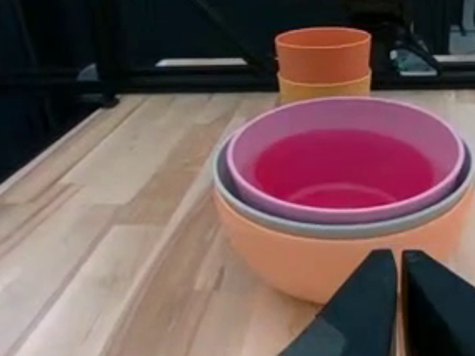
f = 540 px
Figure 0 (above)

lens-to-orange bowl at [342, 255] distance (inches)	11.3
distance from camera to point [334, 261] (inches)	11.4
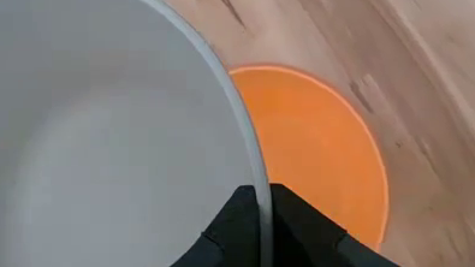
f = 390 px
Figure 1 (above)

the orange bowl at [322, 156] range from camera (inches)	11.6
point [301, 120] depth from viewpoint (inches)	11.8
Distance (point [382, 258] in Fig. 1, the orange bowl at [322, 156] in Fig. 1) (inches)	9.2
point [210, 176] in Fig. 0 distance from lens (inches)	20.8
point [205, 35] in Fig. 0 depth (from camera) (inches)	37.2
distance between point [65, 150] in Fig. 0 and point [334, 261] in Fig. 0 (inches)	16.4
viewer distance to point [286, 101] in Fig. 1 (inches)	11.5
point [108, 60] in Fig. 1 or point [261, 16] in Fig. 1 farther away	point [261, 16] in Fig. 1
